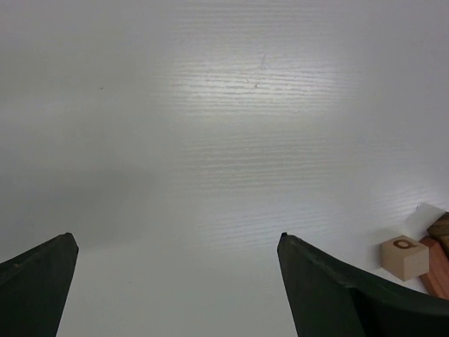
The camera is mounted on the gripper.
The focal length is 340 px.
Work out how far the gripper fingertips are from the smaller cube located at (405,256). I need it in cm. 27.3 cm, roughly.
